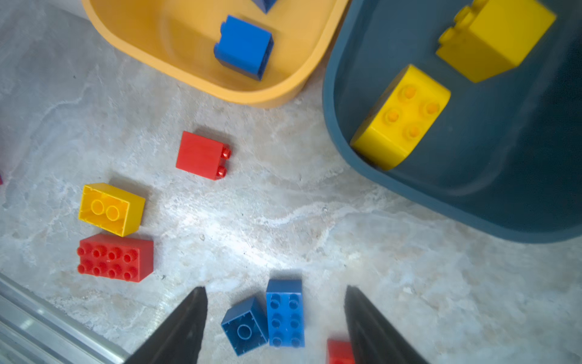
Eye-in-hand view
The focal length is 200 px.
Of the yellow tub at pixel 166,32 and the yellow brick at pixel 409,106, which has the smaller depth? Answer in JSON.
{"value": "yellow brick"}

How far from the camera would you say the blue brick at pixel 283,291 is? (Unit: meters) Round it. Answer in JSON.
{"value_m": 0.18}

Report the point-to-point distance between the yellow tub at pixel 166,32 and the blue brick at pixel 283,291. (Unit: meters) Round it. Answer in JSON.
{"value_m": 0.24}

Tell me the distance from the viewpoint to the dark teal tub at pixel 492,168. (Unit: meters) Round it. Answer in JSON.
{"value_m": 0.16}

